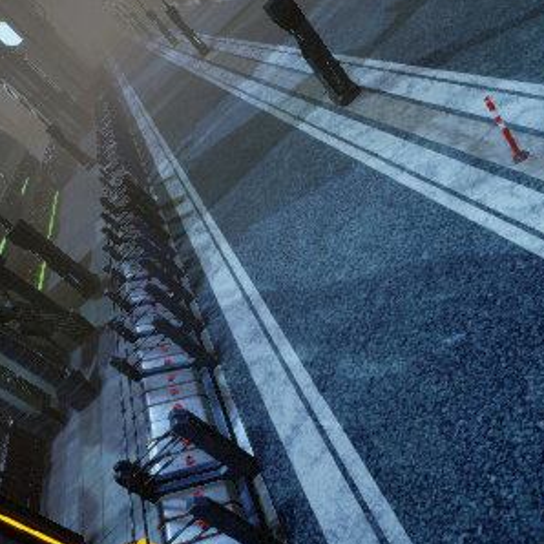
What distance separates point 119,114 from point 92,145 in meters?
4.11

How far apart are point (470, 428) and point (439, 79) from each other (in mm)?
7110

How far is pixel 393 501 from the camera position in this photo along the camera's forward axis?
17.3ft

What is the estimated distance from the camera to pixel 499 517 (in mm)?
4516

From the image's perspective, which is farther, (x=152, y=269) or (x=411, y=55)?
(x=411, y=55)

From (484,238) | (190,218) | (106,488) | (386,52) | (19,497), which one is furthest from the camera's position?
(190,218)

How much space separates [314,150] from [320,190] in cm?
171

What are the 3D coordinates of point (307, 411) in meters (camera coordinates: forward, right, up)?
(6.89, 0.44, -1.67)

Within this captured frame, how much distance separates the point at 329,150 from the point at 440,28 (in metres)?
3.42

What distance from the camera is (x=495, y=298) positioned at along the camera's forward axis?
6.06 meters

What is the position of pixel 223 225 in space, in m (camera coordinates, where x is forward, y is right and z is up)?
(12.57, -1.00, 0.97)

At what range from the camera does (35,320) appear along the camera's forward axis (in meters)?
11.8

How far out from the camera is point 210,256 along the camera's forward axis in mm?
11935

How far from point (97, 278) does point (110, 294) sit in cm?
526

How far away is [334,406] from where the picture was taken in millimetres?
6639

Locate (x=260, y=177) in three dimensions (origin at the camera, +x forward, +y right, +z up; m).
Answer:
(12.98, -0.23, 2.05)

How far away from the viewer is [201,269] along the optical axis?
11.8 m

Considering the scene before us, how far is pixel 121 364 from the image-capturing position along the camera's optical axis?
8.46 metres

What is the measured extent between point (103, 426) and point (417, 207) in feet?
21.1

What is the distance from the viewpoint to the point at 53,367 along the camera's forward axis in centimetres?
1080

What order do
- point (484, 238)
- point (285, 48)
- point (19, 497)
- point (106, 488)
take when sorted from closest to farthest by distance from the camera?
point (484, 238), point (106, 488), point (19, 497), point (285, 48)

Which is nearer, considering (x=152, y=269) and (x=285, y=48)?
(x=152, y=269)

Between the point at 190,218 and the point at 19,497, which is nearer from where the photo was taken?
the point at 19,497
